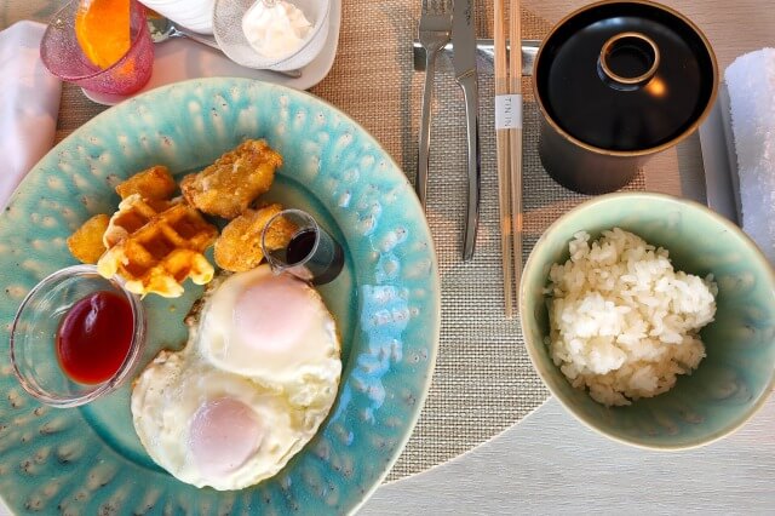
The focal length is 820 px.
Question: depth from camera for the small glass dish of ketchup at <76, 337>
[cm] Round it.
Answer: 48

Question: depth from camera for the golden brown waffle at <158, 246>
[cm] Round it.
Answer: 46

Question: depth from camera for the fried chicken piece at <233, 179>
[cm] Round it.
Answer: 46

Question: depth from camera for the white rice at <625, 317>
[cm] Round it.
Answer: 41

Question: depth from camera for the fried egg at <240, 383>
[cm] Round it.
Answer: 46

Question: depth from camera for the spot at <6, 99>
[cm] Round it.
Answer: 50

